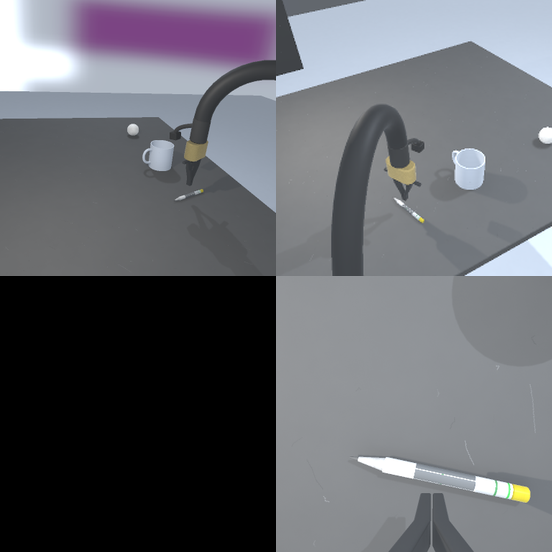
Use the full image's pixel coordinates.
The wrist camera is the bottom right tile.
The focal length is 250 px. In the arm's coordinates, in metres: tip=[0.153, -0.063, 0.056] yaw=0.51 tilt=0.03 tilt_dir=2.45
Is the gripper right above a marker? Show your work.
Marker: at (447, 477)
Spot straight below the gripper: (432, 476)
Offset right in the picture ≈ 0.011 m
Offset up in the picture ≈ -0.001 m
Picture right, in the arm's axes = (cos(yaw), sin(yaw)) = (cos(0.51), sin(0.51)) = (0.873, 0.488)
Picture up, in the arm's axes = (-sin(yaw), cos(yaw)) = (-0.488, 0.873)
Move = offset right × picture right + offset up × picture up = 0.011 × (0.873, 0.488) + (-0.001) × (-0.488, 0.873) = (0.010, 0.004) m
Target = tip + move = (0.153, -0.063) + (0.010, 0.004) = (0.163, -0.059) m
Length of the move = √(0.010² + 0.004²) = 0.011 m
Lined up (within 0.02 m)? 0.011 < 0.02, so yes
